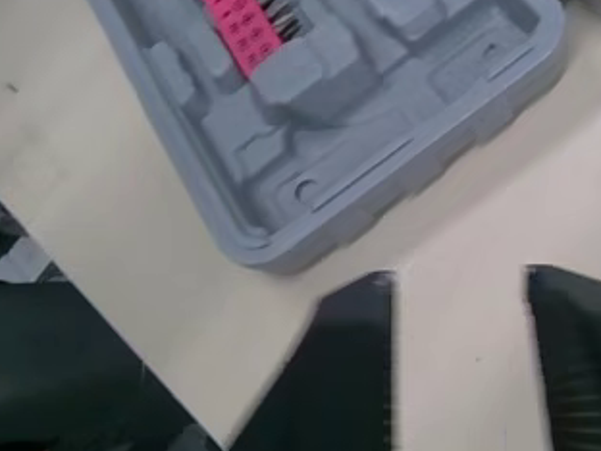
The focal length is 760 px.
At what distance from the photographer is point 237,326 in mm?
235

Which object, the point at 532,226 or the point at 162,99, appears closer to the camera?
the point at 532,226

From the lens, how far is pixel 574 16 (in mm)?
225

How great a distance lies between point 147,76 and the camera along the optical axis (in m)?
0.262

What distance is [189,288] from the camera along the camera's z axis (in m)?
0.248

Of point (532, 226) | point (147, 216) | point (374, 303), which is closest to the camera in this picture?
point (374, 303)

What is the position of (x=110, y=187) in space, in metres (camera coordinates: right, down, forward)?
(-0.066, -0.013, 0.277)

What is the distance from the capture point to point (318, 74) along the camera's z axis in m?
0.234

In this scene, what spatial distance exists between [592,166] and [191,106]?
13.0cm

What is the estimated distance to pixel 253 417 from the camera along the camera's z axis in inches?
2.79

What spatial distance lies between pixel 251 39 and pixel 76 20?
0.334 feet

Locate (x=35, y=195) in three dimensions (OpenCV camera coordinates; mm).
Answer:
(-96, -11, 289)

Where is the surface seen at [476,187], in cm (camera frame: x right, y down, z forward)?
(5.2, -1.1, 21.9)

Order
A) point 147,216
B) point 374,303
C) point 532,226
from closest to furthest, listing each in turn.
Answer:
point 374,303, point 532,226, point 147,216

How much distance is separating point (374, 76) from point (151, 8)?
102mm

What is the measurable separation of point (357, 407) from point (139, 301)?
19.2 centimetres

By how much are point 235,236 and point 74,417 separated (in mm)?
271

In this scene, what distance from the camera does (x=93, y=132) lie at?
0.291 metres

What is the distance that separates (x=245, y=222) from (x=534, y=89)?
0.093 meters

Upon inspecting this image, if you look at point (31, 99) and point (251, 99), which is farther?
point (31, 99)

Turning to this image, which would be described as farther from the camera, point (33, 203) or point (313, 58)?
point (33, 203)

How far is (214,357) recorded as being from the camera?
234 mm

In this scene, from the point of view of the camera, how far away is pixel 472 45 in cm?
22.8
